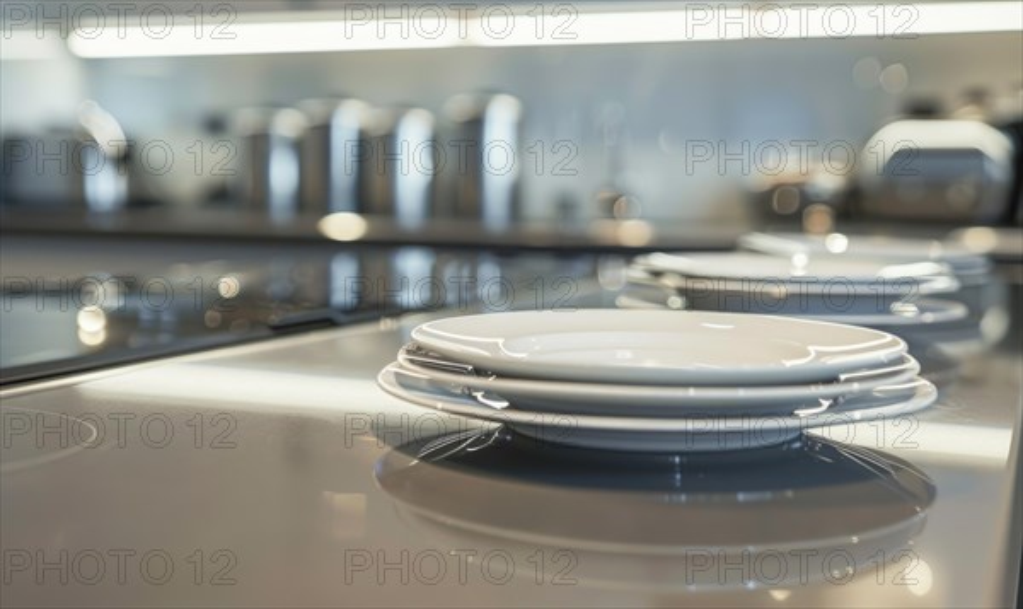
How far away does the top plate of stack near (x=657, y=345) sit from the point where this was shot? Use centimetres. 105.1 cm
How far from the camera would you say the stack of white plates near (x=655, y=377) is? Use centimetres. 87.0 cm
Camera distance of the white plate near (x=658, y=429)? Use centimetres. 86.1 cm
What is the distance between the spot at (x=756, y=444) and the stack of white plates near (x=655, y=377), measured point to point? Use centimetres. 7.9 cm
